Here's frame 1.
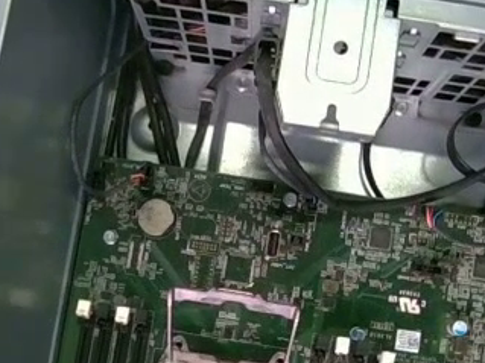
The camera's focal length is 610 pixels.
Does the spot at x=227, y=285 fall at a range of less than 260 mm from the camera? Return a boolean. False
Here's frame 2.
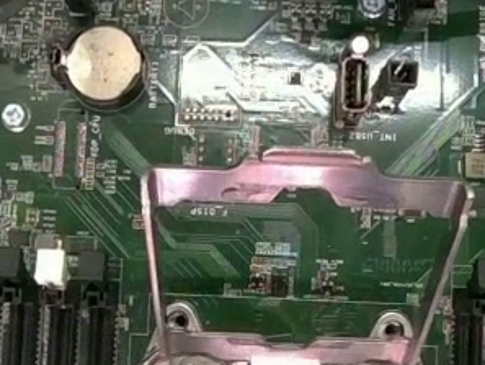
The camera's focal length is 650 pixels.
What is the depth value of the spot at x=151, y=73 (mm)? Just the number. 178
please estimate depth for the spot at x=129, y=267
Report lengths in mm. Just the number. 169
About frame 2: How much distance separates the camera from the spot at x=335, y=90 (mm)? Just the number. 175
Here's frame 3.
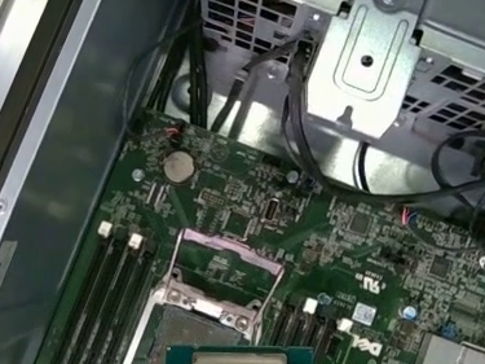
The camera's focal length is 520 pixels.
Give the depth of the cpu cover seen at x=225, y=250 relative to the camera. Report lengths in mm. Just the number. 330
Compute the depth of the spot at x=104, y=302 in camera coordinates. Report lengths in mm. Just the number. 321
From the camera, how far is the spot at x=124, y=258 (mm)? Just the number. 324
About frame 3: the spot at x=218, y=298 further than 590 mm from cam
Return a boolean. False
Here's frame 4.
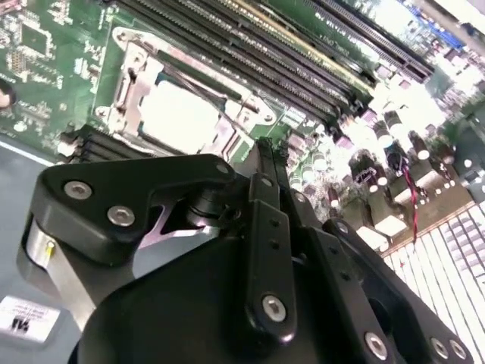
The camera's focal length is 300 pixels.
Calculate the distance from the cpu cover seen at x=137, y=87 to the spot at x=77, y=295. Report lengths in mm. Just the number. 137
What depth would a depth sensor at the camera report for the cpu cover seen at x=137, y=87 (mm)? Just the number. 175
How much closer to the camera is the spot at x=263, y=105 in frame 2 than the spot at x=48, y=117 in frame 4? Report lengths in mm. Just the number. 30
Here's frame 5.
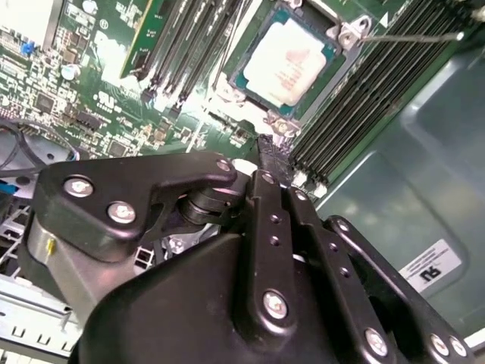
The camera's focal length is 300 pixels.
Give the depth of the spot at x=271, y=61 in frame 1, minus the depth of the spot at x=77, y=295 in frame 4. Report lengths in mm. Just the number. 216
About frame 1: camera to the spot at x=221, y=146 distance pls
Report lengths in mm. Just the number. 355
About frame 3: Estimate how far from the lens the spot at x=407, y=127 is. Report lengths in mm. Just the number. 363
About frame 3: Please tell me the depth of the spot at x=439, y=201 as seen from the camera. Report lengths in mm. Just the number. 353
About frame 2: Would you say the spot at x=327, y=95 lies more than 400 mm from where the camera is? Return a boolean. False
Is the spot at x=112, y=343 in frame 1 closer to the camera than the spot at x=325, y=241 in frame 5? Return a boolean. False
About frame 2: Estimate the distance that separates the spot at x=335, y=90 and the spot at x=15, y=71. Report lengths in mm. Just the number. 86
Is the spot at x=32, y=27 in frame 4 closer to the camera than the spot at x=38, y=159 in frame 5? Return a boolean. True
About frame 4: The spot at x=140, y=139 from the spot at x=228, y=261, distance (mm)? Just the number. 148
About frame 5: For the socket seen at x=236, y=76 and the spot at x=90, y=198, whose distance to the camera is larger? socket seen at x=236, y=76
